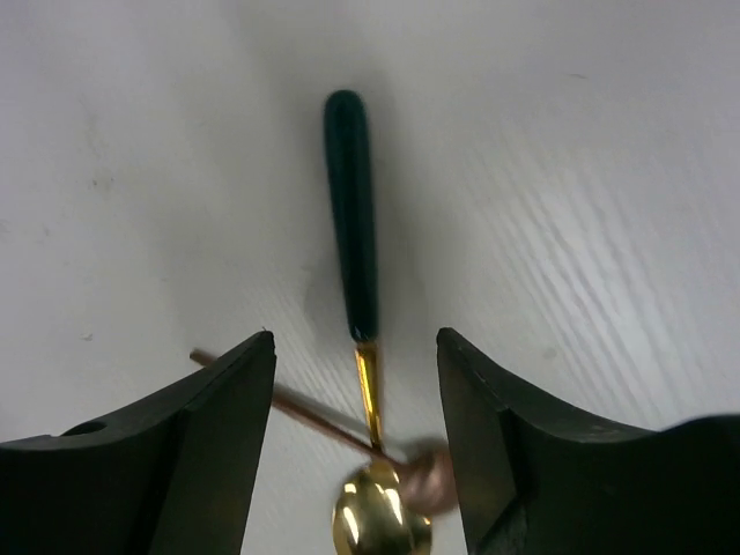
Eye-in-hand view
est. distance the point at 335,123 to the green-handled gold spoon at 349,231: 4 cm
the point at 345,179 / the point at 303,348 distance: 7 cm
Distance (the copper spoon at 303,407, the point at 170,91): 13 cm
